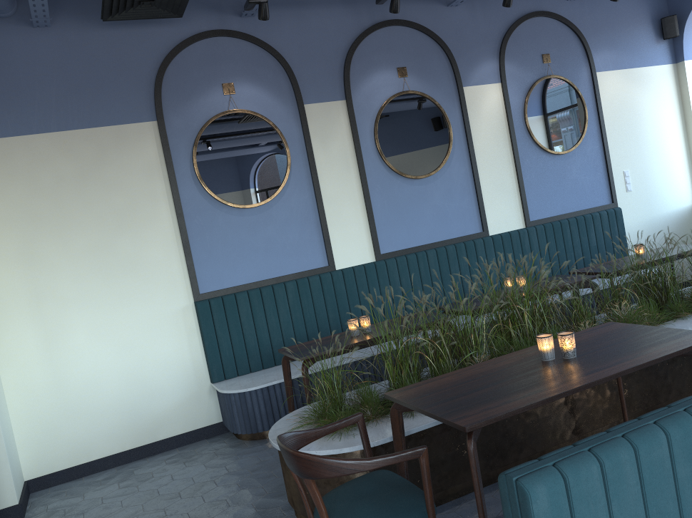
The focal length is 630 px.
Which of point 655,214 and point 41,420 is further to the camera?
point 655,214

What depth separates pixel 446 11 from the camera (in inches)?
248

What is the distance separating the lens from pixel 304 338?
560 cm

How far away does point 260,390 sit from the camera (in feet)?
16.2

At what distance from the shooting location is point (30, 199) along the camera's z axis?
4.86m

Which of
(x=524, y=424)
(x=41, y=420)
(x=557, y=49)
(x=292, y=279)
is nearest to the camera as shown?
(x=524, y=424)

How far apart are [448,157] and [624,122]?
2.43 meters

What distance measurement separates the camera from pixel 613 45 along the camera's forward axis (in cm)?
715

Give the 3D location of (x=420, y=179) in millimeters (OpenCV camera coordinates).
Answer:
(728, -773, 6167)

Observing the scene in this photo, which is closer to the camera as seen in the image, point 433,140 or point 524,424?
point 524,424

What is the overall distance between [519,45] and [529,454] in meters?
4.61

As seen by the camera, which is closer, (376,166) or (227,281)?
(227,281)

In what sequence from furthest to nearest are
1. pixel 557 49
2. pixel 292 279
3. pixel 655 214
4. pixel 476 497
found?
1. pixel 655 214
2. pixel 557 49
3. pixel 292 279
4. pixel 476 497

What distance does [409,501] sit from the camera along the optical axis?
2458 millimetres

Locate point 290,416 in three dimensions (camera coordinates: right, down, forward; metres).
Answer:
(-0.34, 0.97, 3.88)

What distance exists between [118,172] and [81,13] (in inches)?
49.9

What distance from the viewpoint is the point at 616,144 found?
7.15m

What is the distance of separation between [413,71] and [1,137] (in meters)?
3.65

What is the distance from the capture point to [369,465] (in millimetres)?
2312

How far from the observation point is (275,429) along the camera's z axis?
12.1 feet

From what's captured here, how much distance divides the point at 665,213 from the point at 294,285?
467 centimetres

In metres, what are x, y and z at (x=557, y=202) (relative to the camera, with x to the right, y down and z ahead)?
(2.28, -0.61, 6.81)

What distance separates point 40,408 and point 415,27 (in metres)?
4.72
